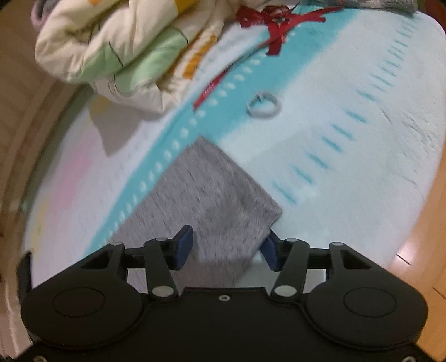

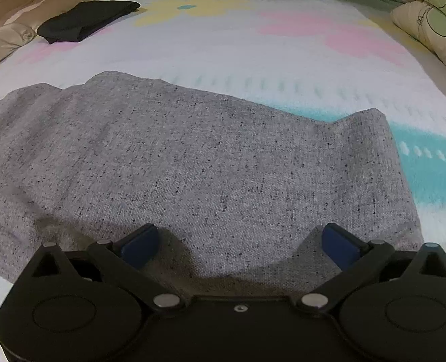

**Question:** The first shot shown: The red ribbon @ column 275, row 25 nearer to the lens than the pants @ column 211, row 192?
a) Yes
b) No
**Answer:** b) No

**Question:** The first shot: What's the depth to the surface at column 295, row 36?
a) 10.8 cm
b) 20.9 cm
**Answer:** b) 20.9 cm

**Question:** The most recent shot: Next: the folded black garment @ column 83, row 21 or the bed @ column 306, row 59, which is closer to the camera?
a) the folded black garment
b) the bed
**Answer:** b) the bed

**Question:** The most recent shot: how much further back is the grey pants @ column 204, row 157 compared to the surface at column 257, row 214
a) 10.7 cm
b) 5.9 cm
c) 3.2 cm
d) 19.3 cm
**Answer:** c) 3.2 cm

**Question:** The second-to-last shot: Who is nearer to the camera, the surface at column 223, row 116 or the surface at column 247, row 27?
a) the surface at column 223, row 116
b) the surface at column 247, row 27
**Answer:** a) the surface at column 223, row 116

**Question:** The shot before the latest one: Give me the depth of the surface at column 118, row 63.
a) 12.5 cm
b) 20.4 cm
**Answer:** b) 20.4 cm

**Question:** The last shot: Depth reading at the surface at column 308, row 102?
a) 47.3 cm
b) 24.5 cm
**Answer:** b) 24.5 cm

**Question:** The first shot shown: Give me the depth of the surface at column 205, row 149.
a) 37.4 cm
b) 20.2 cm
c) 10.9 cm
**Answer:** b) 20.2 cm

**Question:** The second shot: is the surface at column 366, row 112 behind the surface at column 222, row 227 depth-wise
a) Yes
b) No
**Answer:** a) Yes

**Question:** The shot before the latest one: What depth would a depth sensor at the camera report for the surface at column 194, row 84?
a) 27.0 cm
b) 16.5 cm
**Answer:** a) 27.0 cm

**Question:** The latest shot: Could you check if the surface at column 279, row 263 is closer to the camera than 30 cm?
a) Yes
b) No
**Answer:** a) Yes

